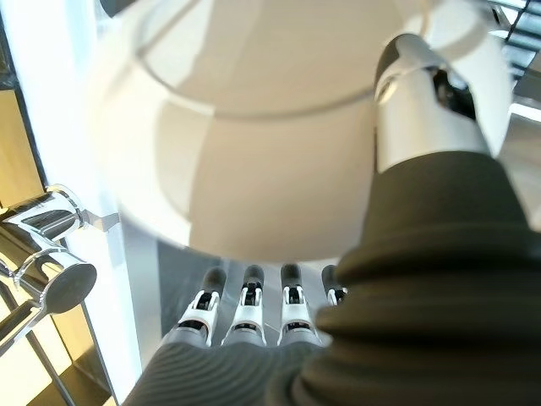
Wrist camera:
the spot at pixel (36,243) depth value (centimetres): 22
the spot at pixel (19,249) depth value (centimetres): 21
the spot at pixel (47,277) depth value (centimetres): 20
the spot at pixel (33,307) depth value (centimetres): 19
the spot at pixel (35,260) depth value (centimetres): 20
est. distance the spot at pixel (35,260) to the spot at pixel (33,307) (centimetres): 4
